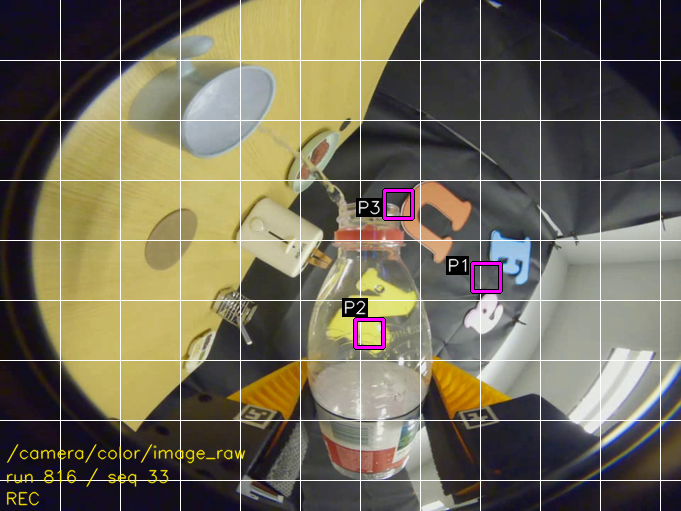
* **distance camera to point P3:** 85.3 cm
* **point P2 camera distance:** 8.7 cm
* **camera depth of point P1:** 97.9 cm
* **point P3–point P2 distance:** 83.5 cm
